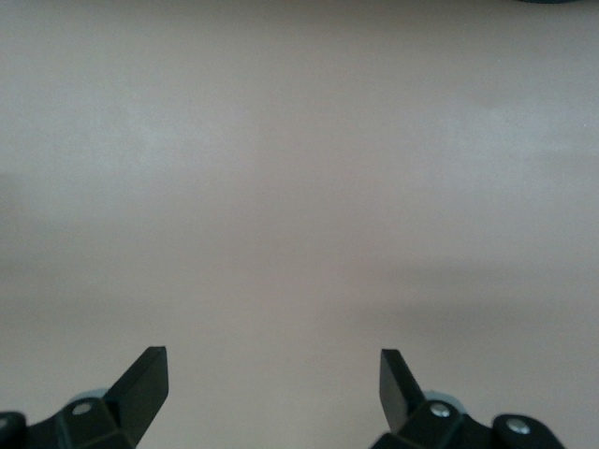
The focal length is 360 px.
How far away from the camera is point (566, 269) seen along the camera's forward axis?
58.2 centimetres

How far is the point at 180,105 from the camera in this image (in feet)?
1.81

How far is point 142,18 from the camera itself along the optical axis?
0.54 metres

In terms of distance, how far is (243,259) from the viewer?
577mm

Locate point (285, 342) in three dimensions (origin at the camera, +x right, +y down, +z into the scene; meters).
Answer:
(-0.026, 0.191, 0.591)

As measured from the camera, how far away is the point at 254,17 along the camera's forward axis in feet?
1.77

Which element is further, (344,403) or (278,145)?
(344,403)

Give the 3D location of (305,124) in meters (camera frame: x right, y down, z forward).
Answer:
(0.006, -0.156, 0.557)

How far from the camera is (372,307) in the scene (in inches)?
23.06

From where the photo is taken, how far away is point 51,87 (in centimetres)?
54.9

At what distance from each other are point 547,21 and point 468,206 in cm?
30.1

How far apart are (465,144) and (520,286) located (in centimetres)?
24.8

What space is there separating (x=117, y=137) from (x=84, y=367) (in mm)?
378

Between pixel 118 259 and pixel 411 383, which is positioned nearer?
pixel 411 383

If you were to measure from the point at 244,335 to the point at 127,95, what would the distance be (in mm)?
418

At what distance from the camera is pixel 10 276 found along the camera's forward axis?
57.6 cm

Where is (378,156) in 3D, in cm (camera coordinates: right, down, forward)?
(11.9, -10.8, 56.3)

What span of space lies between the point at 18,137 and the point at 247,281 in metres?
0.42

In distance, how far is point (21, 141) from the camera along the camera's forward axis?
0.56 metres

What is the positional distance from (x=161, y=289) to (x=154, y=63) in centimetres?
35.2

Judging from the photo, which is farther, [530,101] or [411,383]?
[530,101]
